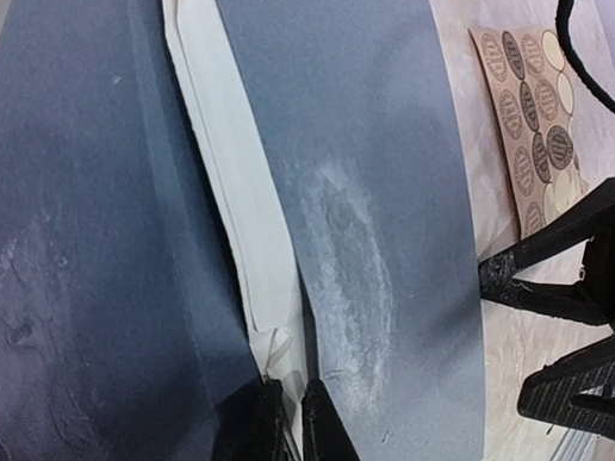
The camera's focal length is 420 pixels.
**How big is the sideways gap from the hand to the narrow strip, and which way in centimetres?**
left: 1.4

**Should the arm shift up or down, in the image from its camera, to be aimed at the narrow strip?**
up

